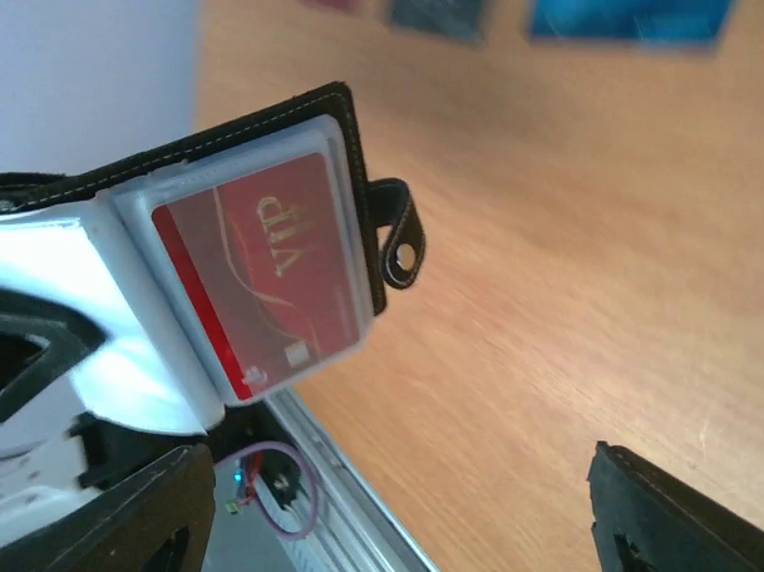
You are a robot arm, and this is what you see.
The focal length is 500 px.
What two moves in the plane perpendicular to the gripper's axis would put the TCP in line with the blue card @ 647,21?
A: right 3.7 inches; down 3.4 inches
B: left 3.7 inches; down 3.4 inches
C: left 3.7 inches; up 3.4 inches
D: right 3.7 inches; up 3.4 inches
D
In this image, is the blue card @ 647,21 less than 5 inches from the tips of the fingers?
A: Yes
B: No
B
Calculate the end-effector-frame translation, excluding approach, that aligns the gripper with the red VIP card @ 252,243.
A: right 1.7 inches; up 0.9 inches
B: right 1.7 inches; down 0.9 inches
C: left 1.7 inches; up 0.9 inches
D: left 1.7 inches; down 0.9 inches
C
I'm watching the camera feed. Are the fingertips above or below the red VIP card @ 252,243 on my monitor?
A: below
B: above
A
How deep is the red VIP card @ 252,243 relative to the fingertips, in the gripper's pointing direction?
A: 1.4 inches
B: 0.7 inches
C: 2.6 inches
C
